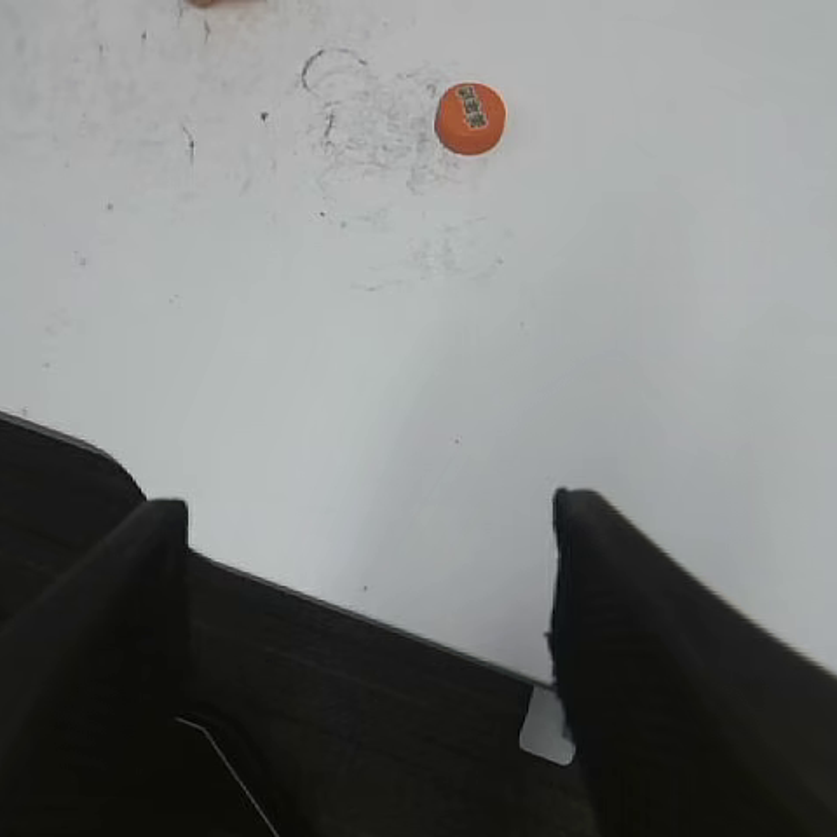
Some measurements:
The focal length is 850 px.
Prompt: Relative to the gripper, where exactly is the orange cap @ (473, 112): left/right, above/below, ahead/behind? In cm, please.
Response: Right 4.7 centimetres, up 2.9 centimetres, forward 27.4 centimetres.

